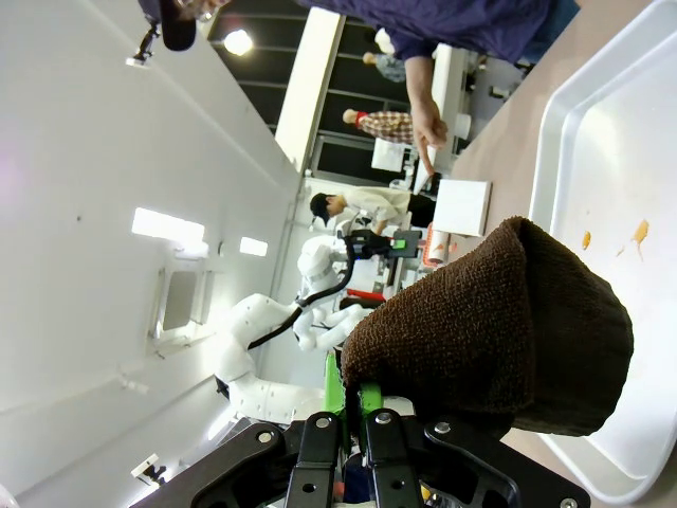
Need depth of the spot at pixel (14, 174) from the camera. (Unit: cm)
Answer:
Approx. 126.7 cm
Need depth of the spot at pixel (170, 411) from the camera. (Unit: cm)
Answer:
Approx. 319.3 cm
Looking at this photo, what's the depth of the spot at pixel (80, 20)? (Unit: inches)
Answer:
Approx. 53.2 in
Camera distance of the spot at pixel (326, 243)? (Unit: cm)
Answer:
Approx. 113.5 cm
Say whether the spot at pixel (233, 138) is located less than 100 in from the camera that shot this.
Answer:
Nope
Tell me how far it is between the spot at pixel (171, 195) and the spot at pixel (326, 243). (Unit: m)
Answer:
Approx. 2.052 m
